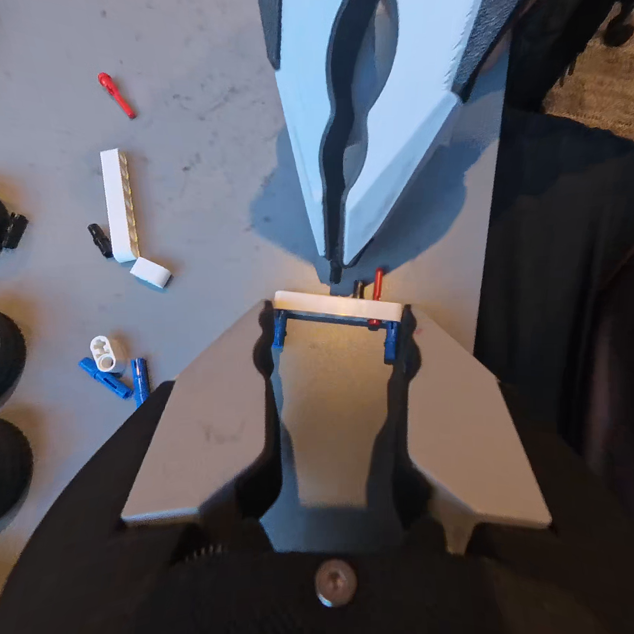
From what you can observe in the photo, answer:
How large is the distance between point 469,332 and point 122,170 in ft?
0.57

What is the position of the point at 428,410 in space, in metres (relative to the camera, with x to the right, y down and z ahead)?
(0.027, 0.023, 0.080)

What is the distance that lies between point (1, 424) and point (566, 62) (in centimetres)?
107.1

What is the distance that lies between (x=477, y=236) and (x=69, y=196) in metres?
0.19

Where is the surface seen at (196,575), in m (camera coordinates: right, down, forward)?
(-0.017, 0.038, 0.049)

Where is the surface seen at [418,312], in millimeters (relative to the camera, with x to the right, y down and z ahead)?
(37, -1, 120)

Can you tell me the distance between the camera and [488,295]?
24.8cm

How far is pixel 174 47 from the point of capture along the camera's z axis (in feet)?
0.64

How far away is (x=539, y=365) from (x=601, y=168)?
0.16m

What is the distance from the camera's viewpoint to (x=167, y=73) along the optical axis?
19.1cm

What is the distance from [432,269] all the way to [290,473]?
0.353 ft

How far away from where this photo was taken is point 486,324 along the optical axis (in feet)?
0.82

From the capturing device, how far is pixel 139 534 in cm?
5.9

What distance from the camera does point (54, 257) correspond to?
168 mm

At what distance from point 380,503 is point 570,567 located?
92mm

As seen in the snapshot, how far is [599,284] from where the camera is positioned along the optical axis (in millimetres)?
230

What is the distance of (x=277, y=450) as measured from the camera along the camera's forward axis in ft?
0.25

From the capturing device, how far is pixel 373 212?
0.409ft
